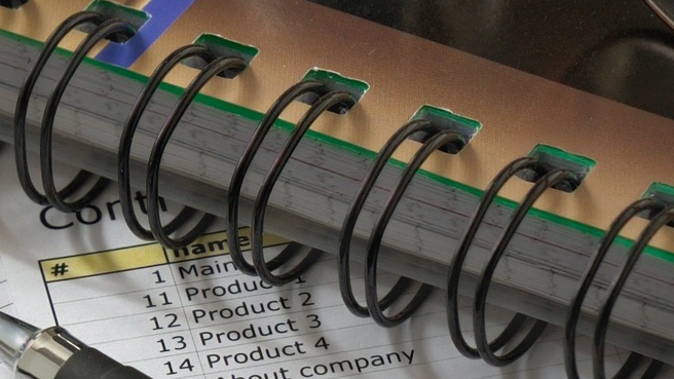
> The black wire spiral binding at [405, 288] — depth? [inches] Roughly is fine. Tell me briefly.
The black wire spiral binding at [405, 288] has a depth from the camera of 10 in.
